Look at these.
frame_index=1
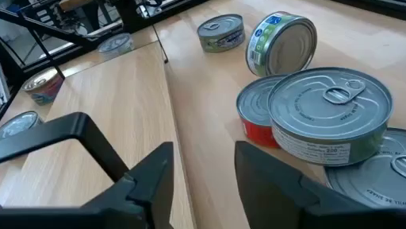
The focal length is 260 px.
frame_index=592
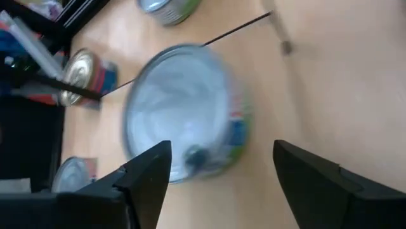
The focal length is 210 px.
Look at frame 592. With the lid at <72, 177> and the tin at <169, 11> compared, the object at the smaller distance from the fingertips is the tin.
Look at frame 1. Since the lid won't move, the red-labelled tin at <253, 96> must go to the right in the image to meet it.
